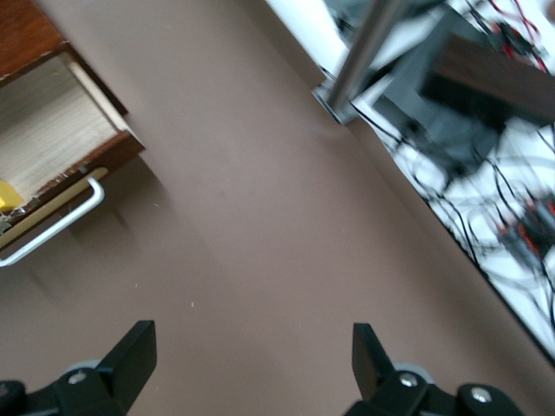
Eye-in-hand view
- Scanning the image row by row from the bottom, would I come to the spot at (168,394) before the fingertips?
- Yes.
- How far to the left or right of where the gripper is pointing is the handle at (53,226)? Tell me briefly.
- Should be 29.9 cm to the left.
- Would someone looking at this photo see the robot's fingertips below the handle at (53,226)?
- Yes.
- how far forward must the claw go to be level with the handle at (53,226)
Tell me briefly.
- Around 30.1 cm forward.
